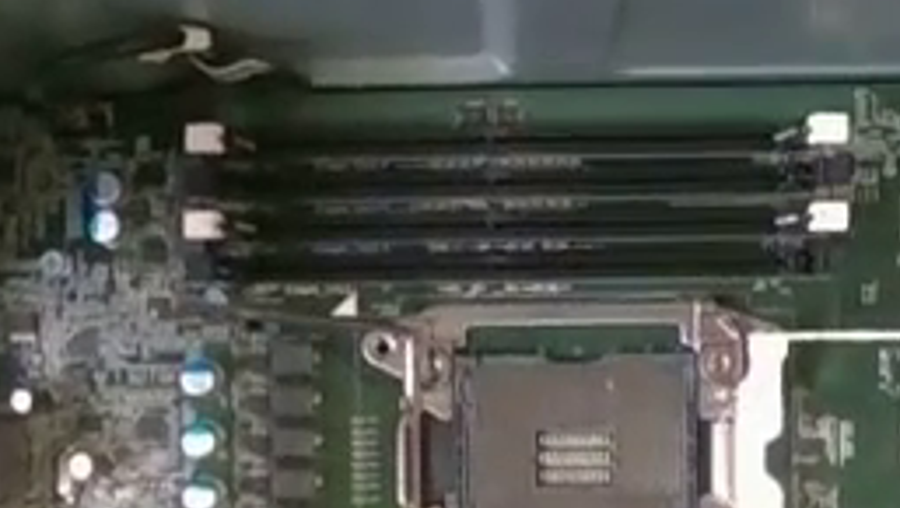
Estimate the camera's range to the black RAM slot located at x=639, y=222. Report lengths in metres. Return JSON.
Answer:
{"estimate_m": 0.34}
